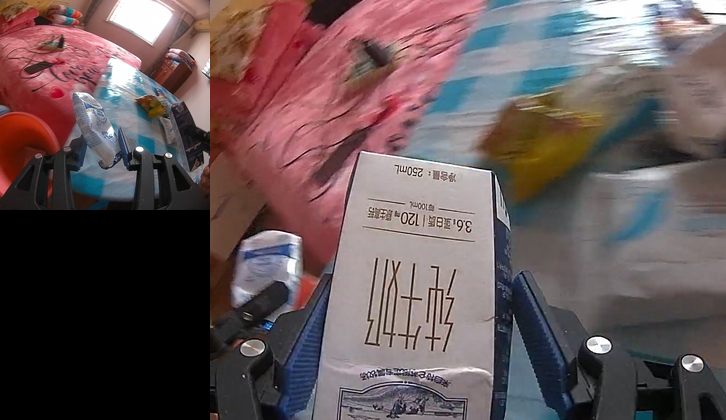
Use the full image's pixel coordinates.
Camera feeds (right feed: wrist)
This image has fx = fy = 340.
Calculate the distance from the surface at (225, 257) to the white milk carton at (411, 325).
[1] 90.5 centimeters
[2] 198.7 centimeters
2
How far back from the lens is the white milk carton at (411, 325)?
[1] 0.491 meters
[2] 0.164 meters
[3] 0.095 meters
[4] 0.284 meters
3
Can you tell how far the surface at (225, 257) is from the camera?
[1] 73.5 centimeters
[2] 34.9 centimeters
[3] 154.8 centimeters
3
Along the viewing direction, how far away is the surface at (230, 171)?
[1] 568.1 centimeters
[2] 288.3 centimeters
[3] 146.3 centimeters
3
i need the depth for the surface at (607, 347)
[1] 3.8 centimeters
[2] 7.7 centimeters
2
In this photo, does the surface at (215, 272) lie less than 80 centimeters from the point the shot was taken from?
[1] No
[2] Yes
1
